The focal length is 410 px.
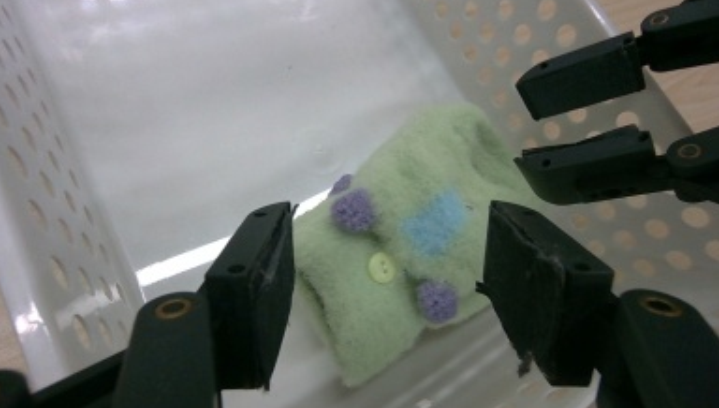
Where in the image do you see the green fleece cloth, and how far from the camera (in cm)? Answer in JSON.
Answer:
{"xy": [403, 259], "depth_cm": 14.6}

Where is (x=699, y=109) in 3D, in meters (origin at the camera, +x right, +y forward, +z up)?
(0.251, 0.298, 0.070)

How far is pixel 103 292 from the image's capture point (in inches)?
4.82

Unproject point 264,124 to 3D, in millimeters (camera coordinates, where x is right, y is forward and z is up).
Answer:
(-46, 197, 39)

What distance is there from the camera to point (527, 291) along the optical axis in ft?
0.26

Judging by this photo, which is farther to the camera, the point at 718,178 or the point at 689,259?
the point at 689,259

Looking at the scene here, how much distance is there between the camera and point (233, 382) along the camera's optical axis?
0.07m

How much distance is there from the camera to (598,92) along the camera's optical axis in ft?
0.51

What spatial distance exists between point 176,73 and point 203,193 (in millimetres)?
63

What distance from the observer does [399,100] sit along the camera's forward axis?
225mm

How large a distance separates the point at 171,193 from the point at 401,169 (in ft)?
0.33

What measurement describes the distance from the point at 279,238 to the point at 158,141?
119 mm

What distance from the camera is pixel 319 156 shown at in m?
0.20

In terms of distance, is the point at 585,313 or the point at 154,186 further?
the point at 154,186

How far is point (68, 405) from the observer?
2.38 inches

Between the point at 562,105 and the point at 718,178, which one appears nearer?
the point at 718,178

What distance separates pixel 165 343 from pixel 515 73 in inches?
7.90

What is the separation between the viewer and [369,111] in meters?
0.22
